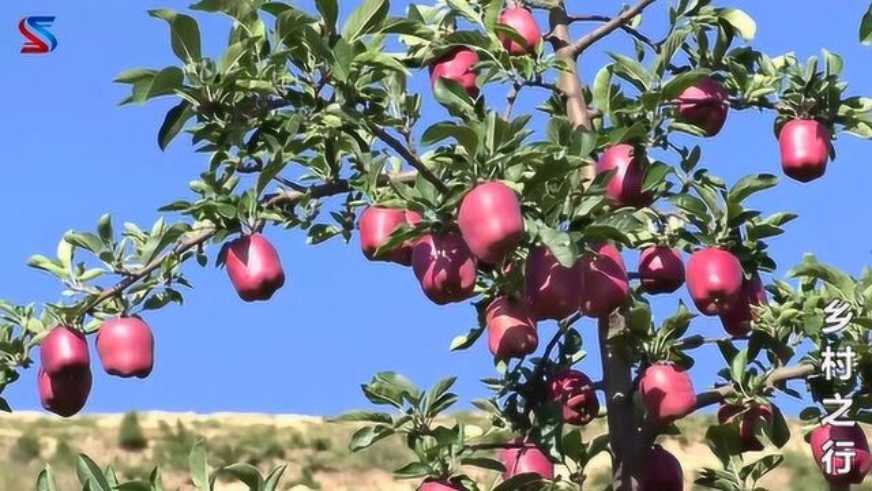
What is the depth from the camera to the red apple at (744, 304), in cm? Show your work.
Edges: (762, 284), (726, 332)
Physical size parallel to the image plane: about 16.6 cm
Size in the image = sqrt((762 - 726)^2 + (332 - 284)^2) = 60 px
Focal length: about 1660 px
Depth = focal length * physical size / size in the image = 1660 * 16.6 / 60 = 459.3 cm
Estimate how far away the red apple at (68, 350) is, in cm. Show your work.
Edges: (39, 350), (89, 350)
Physical size parallel to the image plane: about 12.4 cm
Size in the image = 89 - 39 = 50 px
Depth = focal length * physical size / size in the image = 1660 * 12.4 / 50 = 411.7 cm
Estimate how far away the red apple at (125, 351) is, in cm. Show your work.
Edges: (125, 316), (125, 378)
Physical size parallel to the image plane: about 15.3 cm
Size in the image = 378 - 316 = 62 px
Depth = focal length * physical size / size in the image = 1660 * 15.3 / 62 = 409.6 cm
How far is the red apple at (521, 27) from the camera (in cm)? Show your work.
Edges: (516, 5), (516, 55)
Physical size parallel to the image plane: about 13.4 cm
Size in the image = 55 - 5 = 50 px
Depth = focal length * physical size / size in the image = 1660 * 13.4 / 50 = 444.9 cm
